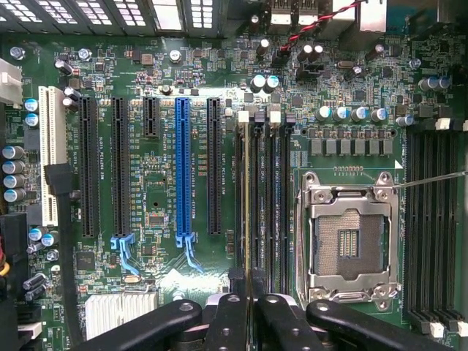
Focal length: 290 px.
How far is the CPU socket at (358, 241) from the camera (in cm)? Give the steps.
True span ≈ 7.6 cm
Opposite edges: (296, 241), (397, 241)
Span in the image = 397 - 296 = 101 px
Distance from the camera = focal length * true span / span in the image = 290 * 7.6 / 101 = 21.8 cm
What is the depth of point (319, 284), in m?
0.202
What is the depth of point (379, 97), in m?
0.207
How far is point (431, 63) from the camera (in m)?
0.209
